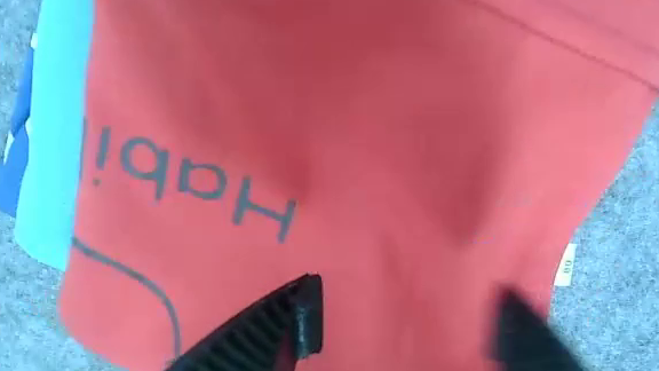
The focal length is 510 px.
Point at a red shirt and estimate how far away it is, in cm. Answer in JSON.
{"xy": [360, 139], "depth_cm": 15.8}
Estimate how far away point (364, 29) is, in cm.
14.8
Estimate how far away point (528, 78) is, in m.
0.15
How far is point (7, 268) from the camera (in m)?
0.21
